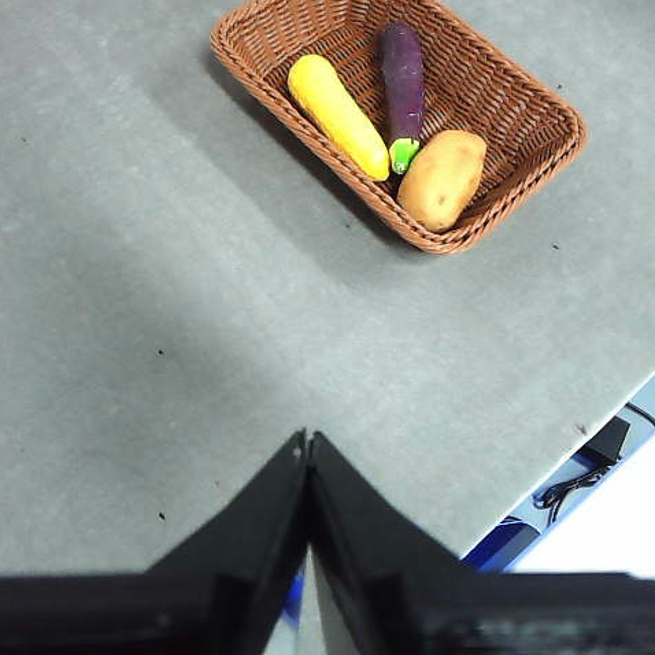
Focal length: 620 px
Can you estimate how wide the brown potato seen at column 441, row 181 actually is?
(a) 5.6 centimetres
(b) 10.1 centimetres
a
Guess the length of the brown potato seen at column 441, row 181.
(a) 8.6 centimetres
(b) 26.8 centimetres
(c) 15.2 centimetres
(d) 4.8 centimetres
a
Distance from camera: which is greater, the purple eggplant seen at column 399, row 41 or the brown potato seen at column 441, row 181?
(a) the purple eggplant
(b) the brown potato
a
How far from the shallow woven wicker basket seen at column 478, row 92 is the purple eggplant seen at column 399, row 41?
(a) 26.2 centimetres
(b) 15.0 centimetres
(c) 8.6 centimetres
c
